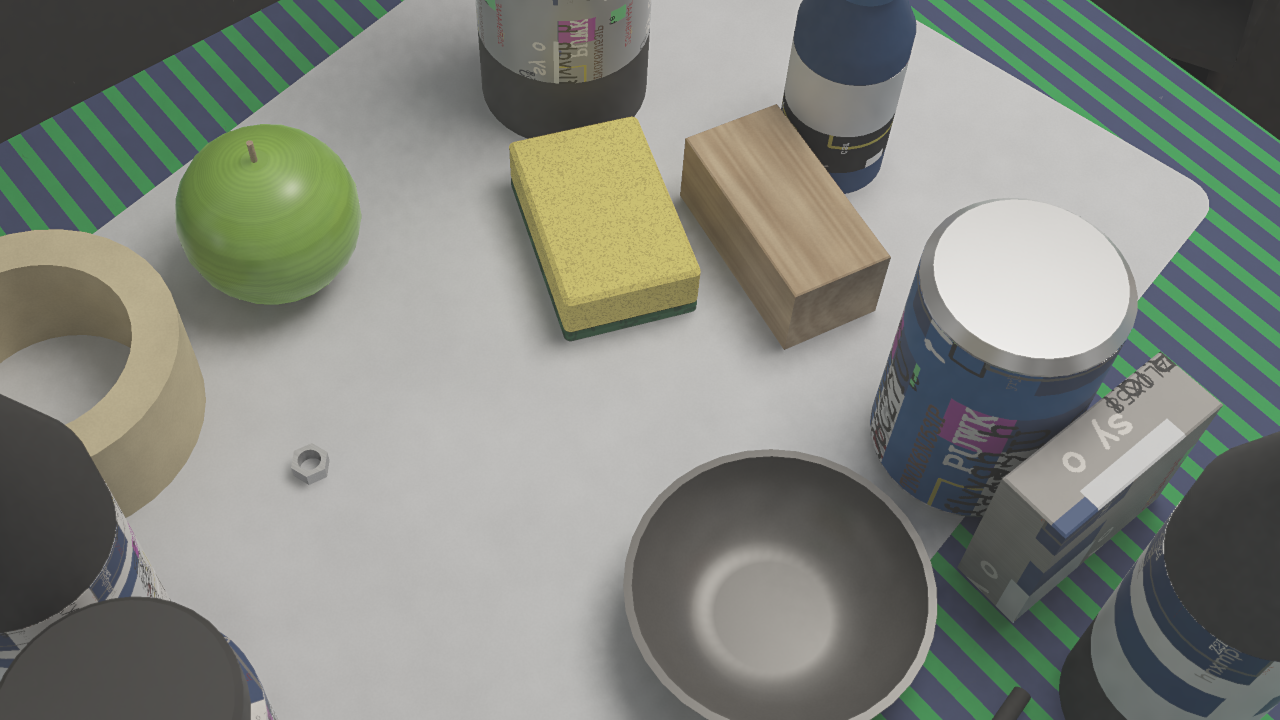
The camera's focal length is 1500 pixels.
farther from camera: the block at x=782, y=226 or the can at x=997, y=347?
the block
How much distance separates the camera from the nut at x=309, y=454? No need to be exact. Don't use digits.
fifty-eight centimetres
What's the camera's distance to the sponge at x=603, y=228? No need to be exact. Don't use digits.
sixty-one centimetres
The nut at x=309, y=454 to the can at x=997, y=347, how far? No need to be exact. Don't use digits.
twenty-six centimetres
